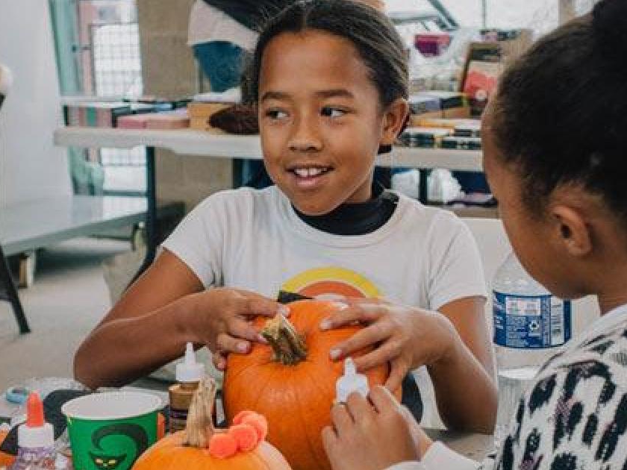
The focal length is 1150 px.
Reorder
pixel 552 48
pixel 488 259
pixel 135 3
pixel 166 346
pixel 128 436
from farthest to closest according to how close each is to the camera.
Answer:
pixel 135 3 → pixel 488 259 → pixel 166 346 → pixel 128 436 → pixel 552 48

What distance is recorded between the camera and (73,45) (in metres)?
6.24

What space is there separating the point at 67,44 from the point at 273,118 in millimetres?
4969

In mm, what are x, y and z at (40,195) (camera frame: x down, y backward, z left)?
(-203, -5978, 1416)

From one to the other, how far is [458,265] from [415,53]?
3040 mm

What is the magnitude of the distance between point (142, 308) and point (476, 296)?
1.47 feet

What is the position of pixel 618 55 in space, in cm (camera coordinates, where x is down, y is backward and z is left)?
(-12, -80, -21)

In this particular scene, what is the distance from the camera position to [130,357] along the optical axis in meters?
1.47

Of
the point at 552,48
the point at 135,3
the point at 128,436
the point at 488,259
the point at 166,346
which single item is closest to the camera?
the point at 552,48

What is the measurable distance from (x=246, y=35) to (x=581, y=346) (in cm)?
353

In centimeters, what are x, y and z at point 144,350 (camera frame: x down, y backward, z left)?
(15, -145, 21)

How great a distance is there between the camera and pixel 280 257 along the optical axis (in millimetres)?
1580

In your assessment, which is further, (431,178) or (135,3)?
(135,3)

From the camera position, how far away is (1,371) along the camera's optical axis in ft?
12.4

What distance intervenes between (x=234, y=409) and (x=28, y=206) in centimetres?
477

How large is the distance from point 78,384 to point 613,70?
2.49 feet

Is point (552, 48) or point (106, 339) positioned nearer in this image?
point (552, 48)

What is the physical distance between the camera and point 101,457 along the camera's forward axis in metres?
1.03

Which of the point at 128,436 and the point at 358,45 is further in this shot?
the point at 358,45

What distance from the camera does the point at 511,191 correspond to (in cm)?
88

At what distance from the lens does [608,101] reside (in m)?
0.79

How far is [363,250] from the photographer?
5.06 ft

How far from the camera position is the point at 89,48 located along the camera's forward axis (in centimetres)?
628
